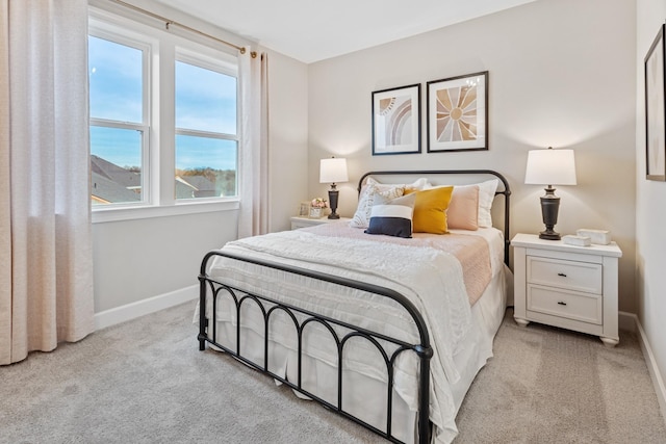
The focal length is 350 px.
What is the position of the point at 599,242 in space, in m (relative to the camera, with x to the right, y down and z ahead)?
(1.91, 0.15, 2.52)

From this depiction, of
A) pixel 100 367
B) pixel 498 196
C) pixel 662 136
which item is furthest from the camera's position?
pixel 498 196

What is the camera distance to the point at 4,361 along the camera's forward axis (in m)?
2.12

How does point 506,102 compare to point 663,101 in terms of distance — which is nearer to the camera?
point 663,101

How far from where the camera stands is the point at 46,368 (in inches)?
83.4

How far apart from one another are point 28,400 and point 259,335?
3.90ft

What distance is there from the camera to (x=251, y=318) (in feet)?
6.81

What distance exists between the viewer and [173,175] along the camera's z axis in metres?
3.19

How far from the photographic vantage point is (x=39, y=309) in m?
2.32

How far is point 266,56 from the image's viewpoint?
379 centimetres

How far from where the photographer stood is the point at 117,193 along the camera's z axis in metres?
2.89

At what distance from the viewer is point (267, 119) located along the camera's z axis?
384 cm

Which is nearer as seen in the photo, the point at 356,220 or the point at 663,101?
the point at 663,101

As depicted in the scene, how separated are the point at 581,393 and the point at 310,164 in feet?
11.7

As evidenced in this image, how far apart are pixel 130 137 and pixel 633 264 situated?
4116 millimetres

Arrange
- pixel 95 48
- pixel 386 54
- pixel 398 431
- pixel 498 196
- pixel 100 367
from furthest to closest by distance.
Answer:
pixel 386 54
pixel 498 196
pixel 95 48
pixel 100 367
pixel 398 431

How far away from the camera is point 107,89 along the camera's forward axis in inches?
110

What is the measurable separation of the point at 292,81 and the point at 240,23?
1.06m

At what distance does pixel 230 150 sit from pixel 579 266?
130 inches

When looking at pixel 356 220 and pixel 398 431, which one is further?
pixel 356 220

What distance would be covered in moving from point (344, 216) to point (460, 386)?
2717 mm

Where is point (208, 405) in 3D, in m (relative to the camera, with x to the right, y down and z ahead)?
(-0.63, 0.92, 1.78)

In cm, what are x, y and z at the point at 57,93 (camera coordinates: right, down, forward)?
(-183, -86, 234)
